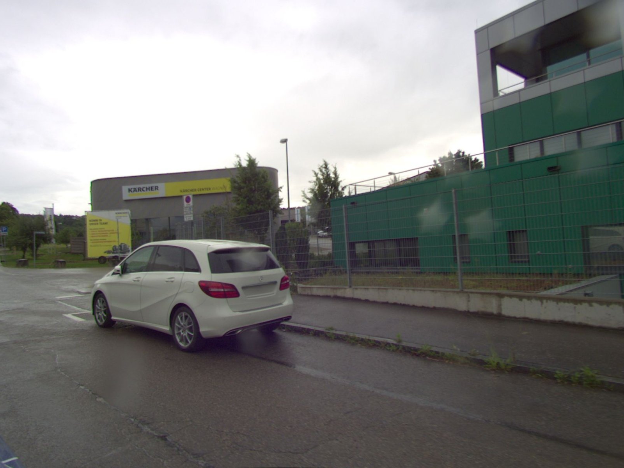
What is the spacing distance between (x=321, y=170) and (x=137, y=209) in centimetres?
2571

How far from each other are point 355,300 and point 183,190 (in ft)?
118

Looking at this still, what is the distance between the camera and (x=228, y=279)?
17.0 ft

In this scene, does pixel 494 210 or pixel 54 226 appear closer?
pixel 494 210

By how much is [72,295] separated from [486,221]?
15.0 meters

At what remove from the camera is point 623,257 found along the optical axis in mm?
11732

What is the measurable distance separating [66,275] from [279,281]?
2297 centimetres

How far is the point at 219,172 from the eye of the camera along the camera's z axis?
41.2 meters

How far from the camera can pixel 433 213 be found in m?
15.8

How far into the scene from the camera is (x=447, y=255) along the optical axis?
1544 centimetres

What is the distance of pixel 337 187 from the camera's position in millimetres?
23596

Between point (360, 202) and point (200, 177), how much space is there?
88.8ft

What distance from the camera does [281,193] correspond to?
812 inches

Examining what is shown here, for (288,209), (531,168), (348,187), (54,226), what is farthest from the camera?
(54,226)

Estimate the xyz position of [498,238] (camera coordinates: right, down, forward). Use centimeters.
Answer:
(647, 14, 1406)

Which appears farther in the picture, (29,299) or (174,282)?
(29,299)

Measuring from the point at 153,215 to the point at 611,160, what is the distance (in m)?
39.2

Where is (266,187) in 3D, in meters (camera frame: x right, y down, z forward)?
(-2.39, -2.34, 20.18)

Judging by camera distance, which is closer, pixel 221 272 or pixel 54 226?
pixel 221 272

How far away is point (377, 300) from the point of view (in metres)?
8.41

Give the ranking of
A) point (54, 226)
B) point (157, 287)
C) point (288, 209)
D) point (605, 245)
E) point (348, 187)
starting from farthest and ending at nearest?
point (54, 226), point (288, 209), point (348, 187), point (605, 245), point (157, 287)

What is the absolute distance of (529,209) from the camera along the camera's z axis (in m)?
13.3

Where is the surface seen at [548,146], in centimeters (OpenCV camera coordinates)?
(1050, -378, 1808)
